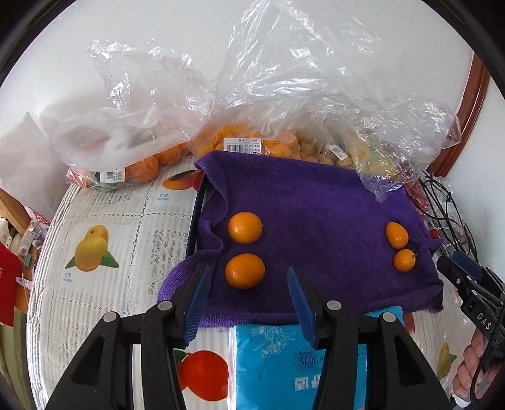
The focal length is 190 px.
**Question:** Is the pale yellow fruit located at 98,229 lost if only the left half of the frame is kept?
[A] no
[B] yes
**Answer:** [A]

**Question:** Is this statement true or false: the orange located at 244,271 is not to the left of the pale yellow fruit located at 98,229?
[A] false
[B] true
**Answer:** [B]

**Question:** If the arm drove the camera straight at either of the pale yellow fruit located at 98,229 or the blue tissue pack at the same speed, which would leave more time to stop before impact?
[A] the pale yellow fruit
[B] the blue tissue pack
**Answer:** [A]

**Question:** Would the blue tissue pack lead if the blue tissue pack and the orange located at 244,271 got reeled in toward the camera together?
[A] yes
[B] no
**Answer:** [A]

